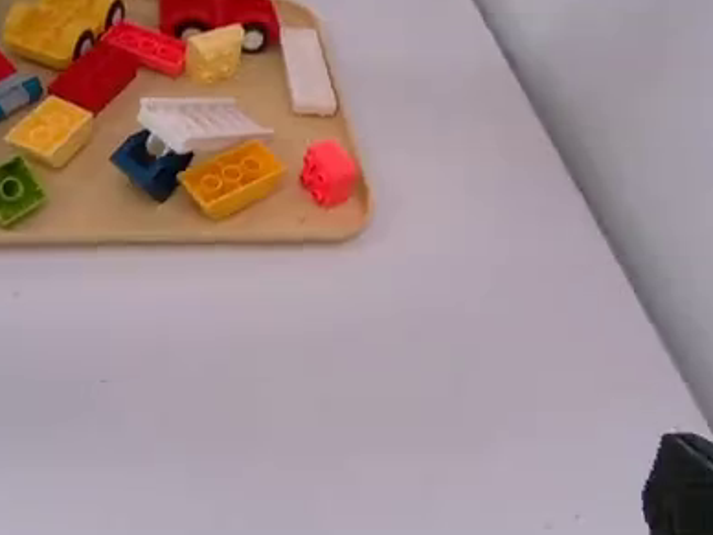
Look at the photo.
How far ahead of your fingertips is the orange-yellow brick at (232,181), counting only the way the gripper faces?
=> 13.7in
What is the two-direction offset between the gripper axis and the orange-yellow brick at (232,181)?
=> 1.9in left; 4.2in down
